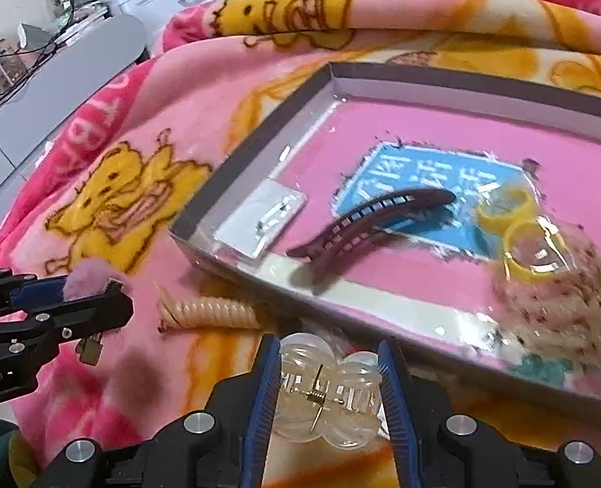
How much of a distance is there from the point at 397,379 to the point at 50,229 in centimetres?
43.7

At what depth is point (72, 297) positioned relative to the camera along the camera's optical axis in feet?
0.59

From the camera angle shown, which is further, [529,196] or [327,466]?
[529,196]

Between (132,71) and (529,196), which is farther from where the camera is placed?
(132,71)

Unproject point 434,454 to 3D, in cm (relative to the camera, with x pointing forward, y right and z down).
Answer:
(6.7, 2.6, 4.2)

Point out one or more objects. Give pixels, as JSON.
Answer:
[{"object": "beige coil tie", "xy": [210, 312]}]

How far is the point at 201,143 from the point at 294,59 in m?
0.17

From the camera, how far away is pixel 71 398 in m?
0.23

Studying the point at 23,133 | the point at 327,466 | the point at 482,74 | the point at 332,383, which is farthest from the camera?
the point at 23,133

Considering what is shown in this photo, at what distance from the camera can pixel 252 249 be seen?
0.27m

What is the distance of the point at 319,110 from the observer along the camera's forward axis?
363 millimetres

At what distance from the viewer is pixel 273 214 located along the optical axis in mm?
286

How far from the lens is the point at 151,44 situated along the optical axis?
47.85 inches

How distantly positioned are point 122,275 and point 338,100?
27.4 centimetres

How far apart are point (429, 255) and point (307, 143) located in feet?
0.54

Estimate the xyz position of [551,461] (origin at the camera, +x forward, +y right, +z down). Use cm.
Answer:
(6.1, 5.0, 4.5)

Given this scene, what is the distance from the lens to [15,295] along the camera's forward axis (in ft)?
0.58

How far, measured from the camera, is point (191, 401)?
0.715 feet
